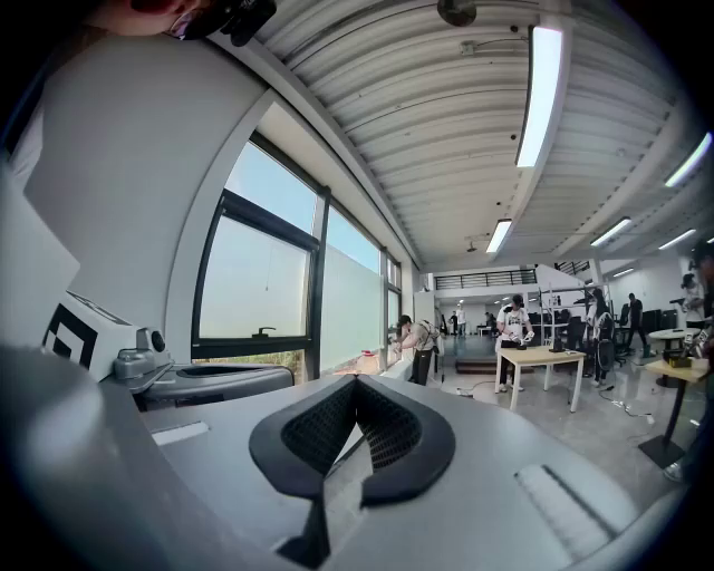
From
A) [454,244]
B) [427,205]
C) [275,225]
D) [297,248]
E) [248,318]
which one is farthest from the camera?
[454,244]

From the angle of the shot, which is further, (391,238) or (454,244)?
(454,244)

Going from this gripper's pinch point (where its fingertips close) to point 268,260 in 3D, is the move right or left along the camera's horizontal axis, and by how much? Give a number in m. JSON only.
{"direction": "left", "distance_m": 0.586}

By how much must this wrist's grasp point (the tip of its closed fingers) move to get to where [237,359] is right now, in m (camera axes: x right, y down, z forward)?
(-0.691, 0.347, 0.712)

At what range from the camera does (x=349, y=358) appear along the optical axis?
1861 mm

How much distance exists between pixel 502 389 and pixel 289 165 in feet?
13.614

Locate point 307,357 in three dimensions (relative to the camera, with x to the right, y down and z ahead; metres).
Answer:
(-0.406, 0.543, 1.290)

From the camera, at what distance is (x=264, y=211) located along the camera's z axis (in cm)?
97.3

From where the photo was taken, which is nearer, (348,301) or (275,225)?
(275,225)

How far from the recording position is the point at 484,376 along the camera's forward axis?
9.310 feet

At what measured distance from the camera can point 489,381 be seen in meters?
2.506

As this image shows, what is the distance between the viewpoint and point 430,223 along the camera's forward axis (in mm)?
2626

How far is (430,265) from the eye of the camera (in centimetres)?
444.4

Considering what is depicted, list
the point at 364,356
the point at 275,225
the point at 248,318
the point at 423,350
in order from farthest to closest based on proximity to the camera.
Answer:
the point at 423,350
the point at 364,356
the point at 275,225
the point at 248,318

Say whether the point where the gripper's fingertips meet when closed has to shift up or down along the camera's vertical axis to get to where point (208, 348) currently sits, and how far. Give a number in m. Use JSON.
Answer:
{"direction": "down", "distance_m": 0.242}

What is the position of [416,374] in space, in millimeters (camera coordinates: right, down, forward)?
(1017, 1435, 2643)

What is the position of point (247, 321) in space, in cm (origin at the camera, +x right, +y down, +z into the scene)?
(-65.6, 18.5, 89.3)

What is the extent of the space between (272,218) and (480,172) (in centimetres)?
218.1

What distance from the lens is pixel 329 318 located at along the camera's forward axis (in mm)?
1583

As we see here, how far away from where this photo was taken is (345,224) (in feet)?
6.479

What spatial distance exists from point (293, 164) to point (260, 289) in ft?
3.716

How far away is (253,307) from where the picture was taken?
0.939 meters

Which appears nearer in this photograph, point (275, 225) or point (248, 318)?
point (248, 318)

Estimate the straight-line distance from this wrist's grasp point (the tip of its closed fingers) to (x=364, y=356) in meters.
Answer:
1.836

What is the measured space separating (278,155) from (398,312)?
332.5cm

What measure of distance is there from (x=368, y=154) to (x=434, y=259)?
342.3cm

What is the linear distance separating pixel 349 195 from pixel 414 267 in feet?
8.877
